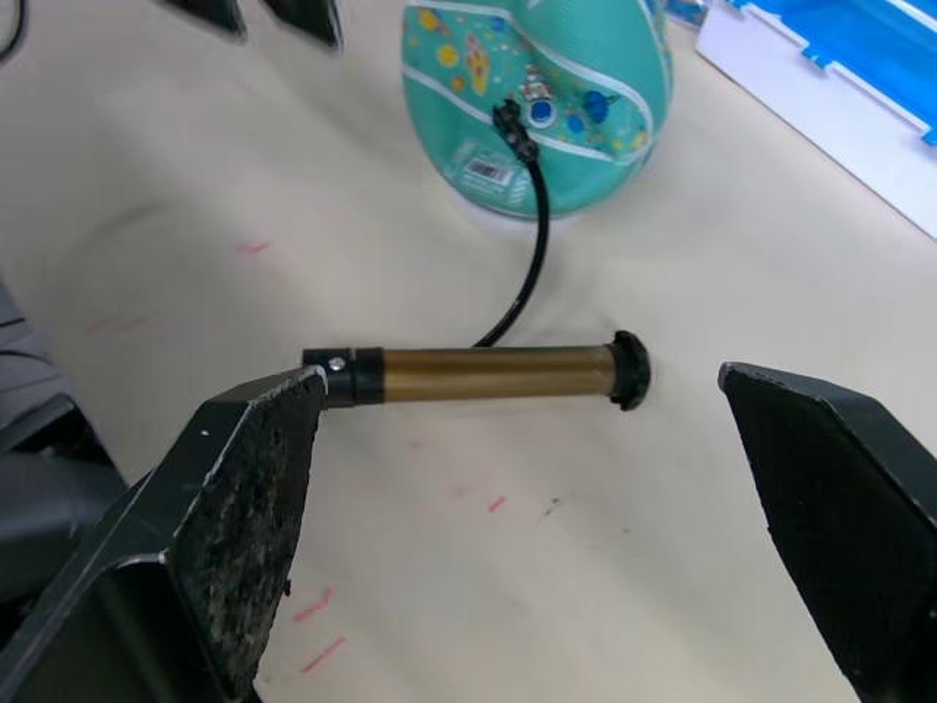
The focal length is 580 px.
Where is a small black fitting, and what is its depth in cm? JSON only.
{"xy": [633, 362], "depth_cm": 32.9}
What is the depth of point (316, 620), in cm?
26.6
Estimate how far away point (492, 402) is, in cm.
33.5
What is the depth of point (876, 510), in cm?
6.4
